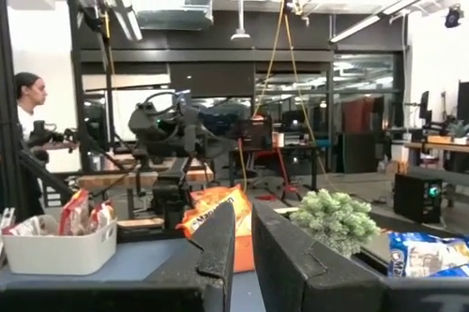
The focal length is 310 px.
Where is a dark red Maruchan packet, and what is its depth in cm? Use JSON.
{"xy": [74, 225], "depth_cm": 59.9}
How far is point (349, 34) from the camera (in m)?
4.865
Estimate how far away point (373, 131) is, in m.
5.200
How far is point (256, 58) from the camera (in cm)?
468.4
